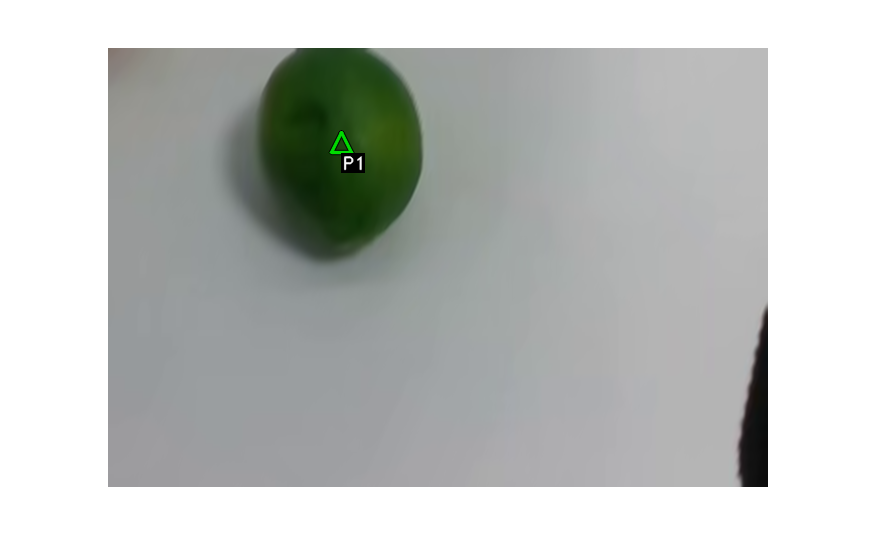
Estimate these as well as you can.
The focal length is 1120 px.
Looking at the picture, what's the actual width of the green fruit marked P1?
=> around 7.1 cm
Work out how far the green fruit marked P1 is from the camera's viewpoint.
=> around 42.2 cm
